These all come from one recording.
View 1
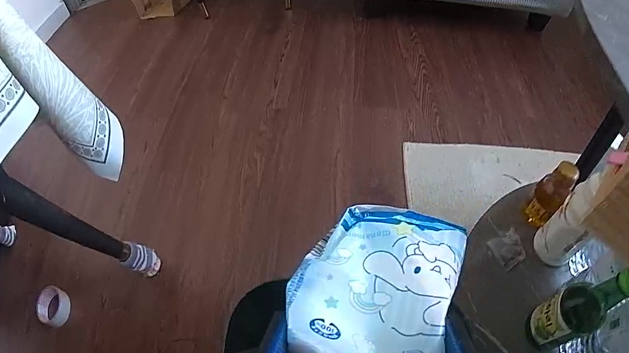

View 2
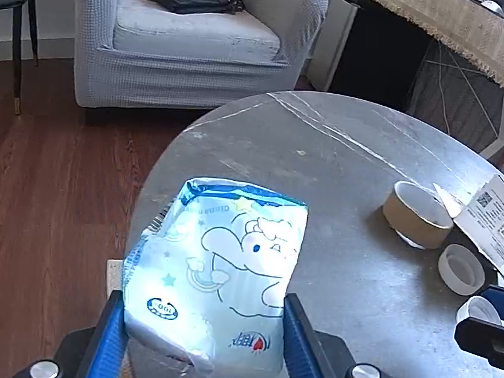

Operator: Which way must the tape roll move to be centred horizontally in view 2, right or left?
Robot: left
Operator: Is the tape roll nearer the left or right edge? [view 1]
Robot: left
